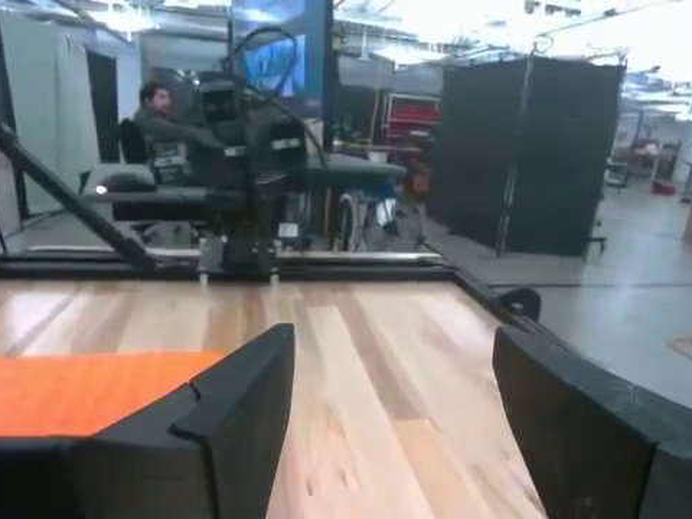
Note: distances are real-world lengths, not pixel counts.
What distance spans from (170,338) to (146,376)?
0.190m

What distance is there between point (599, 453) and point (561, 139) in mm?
4256

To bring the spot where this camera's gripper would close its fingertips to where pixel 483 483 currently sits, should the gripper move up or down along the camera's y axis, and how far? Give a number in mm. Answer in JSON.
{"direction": "down", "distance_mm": 147}

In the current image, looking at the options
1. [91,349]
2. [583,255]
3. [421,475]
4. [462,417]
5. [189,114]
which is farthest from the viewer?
[583,255]

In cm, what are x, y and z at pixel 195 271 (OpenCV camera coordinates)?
(-22.9, 1.9, 71.5)

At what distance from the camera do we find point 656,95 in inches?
190.30

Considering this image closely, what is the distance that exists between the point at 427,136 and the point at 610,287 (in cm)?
222.1

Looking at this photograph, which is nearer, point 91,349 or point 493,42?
point 91,349

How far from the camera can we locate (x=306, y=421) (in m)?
0.399

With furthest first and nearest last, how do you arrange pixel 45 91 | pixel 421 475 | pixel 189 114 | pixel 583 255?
1. pixel 583 255
2. pixel 45 91
3. pixel 189 114
4. pixel 421 475

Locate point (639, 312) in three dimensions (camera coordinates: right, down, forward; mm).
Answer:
(2019, 362, 3184)

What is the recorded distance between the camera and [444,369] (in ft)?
1.643

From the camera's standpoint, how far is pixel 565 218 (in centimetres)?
400.6

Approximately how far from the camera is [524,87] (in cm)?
369.0

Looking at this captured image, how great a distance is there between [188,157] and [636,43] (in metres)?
5.591

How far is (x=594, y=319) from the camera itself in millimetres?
2997

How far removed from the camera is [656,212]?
16.372 ft

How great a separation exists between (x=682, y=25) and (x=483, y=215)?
292.3 centimetres

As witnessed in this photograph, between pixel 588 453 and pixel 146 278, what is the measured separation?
724 millimetres

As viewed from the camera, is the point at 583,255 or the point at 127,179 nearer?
the point at 127,179

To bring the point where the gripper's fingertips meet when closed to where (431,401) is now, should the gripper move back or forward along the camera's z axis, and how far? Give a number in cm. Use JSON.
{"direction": "forward", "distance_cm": 33.3}

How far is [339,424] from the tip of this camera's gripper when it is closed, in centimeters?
31.6

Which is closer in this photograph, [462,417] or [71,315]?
[462,417]

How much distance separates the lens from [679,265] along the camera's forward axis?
4343 millimetres

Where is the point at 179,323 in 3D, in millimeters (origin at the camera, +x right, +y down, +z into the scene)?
(-199, 77, 561)

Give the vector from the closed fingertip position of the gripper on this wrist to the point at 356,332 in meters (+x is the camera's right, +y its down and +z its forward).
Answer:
(0.001, 0.070, 0.465)

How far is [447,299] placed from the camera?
707 millimetres
